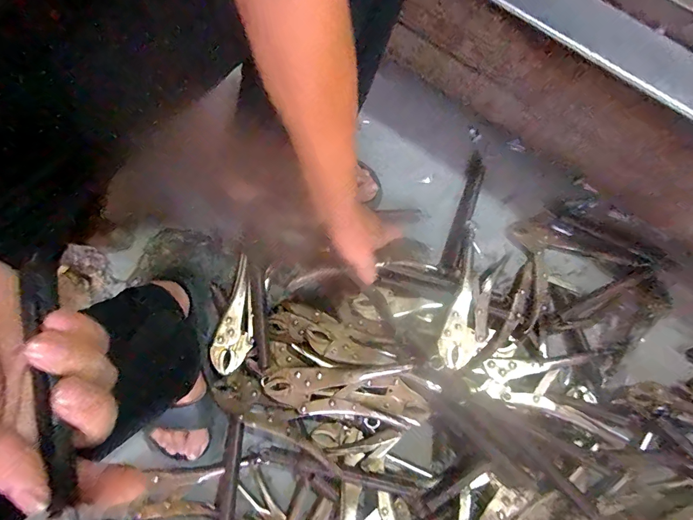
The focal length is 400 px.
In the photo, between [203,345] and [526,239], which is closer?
[203,345]

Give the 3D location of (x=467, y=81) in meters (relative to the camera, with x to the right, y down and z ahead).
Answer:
(0.177, -0.262, 0.587)

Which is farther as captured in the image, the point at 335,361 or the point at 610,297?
the point at 610,297

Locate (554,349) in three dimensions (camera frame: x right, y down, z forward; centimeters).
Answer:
(31.9, 13.8, 61.5)

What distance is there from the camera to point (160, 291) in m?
0.603

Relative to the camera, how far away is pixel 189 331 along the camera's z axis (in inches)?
23.61

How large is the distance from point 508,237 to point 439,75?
28.8cm

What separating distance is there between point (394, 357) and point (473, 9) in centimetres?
47.1

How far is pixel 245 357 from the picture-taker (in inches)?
23.31

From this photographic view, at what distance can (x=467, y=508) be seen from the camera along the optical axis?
53.7 cm

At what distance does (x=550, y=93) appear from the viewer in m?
0.517

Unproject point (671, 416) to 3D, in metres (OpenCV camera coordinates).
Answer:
(0.472, 0.227, 0.582)

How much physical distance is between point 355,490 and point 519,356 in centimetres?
30.5

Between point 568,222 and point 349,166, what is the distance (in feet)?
1.549

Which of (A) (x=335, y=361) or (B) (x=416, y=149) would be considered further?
(B) (x=416, y=149)

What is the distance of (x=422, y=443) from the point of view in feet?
1.866

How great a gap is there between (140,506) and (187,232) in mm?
391

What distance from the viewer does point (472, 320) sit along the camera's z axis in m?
0.588

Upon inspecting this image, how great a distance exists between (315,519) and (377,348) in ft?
0.806

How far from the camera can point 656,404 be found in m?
0.585

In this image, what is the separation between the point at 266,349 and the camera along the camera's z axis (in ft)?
1.960
